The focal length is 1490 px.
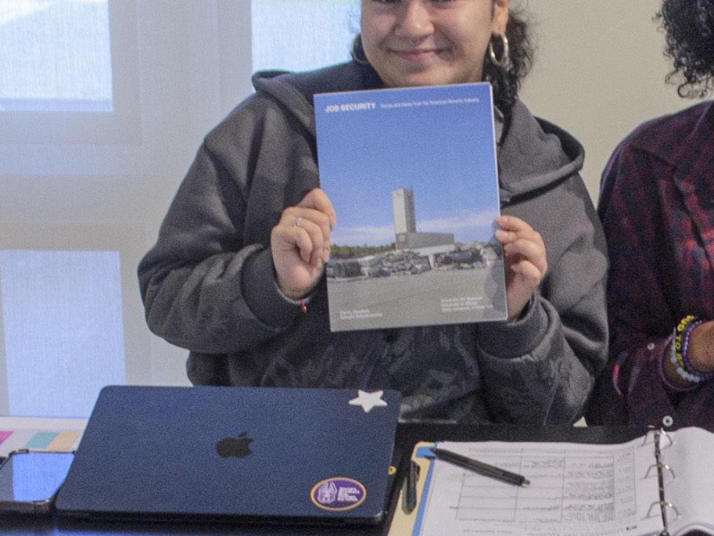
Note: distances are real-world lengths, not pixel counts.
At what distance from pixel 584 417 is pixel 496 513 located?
0.82 m

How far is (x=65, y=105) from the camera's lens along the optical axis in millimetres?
3437

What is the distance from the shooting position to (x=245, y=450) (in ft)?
5.70

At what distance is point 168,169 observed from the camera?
3434 mm

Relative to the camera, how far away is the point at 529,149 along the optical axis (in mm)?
2206

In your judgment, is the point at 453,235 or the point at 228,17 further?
the point at 228,17

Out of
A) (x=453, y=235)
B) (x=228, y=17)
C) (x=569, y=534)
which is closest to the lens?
(x=569, y=534)

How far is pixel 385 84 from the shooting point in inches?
85.1

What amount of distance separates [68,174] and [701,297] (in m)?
1.74

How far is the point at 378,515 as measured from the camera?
5.39 ft

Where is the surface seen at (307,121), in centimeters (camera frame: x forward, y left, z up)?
(219, 7, 21)

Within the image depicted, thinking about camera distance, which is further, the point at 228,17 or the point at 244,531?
the point at 228,17

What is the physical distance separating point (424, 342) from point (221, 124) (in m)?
0.42

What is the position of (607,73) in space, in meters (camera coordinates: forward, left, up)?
(3.14, -0.53, 0.41)

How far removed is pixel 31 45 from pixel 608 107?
1255 millimetres

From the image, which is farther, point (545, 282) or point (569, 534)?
point (545, 282)

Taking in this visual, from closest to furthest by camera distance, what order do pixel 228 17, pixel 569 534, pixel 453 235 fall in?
1. pixel 569 534
2. pixel 453 235
3. pixel 228 17

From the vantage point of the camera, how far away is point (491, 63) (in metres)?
2.23

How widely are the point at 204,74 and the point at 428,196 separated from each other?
1.57 metres

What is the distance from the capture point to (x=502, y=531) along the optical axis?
1.62m

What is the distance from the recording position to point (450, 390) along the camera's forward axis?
2.12m

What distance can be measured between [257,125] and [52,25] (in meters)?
1.33

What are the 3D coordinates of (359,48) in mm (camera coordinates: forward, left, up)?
(2230, -8, 321)
